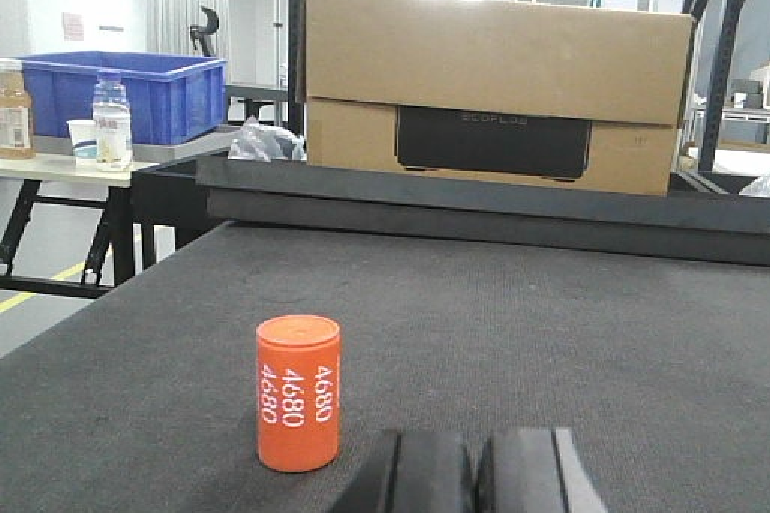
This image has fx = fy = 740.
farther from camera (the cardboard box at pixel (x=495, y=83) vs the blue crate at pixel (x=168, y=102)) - The blue crate
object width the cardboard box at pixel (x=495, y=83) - 21 cm
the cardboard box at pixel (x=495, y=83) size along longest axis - 45 cm
